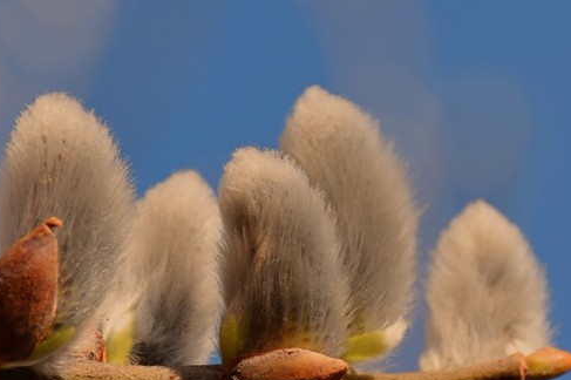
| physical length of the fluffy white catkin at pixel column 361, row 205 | 2 cm |
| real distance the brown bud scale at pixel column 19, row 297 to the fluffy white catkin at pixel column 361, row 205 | 3 cm |
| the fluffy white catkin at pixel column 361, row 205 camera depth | 14 cm |
